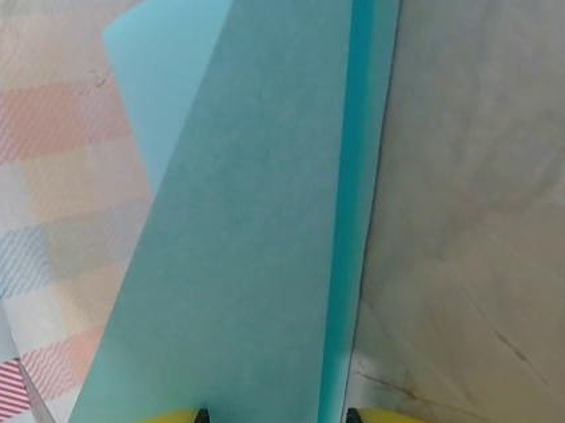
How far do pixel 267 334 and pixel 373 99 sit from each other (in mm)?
41

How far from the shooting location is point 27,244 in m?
0.356

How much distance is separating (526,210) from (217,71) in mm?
45

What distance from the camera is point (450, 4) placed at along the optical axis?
6.3 cm

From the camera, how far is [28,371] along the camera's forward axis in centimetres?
60.9

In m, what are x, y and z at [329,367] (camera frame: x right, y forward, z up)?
(0.008, 0.089, -0.027)

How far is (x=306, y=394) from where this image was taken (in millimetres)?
89

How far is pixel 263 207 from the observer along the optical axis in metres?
0.079

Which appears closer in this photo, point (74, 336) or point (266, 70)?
point (266, 70)

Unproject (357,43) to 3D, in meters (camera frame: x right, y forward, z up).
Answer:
(0.010, 0.069, 0.022)

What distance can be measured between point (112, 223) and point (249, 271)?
0.388 feet

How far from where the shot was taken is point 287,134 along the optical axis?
0.245 ft

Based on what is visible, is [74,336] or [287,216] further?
[74,336]

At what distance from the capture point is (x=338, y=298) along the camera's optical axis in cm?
8.4

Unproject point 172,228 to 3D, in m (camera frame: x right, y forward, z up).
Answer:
(-0.017, 0.082, -0.003)

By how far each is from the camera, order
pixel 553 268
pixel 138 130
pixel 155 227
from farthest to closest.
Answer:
pixel 138 130, pixel 155 227, pixel 553 268

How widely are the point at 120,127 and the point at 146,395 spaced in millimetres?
88

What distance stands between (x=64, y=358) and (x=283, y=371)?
12.86 inches

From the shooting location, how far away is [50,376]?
0.460 metres

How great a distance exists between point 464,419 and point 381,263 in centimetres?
2.6

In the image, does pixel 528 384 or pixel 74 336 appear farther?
pixel 74 336

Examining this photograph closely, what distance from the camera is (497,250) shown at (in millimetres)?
66

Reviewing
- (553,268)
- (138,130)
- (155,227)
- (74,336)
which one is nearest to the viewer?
(553,268)
